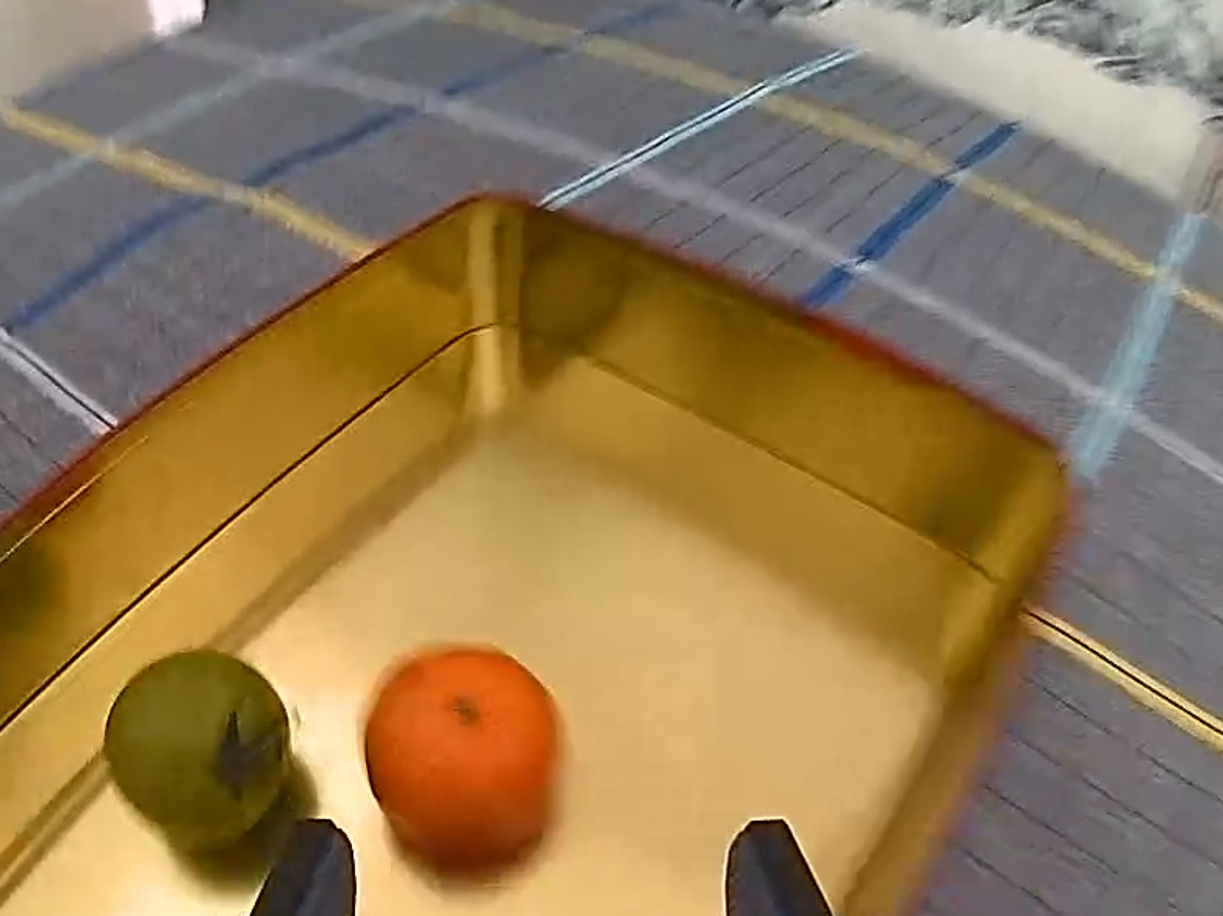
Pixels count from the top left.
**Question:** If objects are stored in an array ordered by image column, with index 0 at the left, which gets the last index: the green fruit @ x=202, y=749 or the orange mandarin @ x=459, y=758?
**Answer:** The orange mandarin

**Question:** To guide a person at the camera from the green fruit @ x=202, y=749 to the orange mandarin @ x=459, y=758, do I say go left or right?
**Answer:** Right

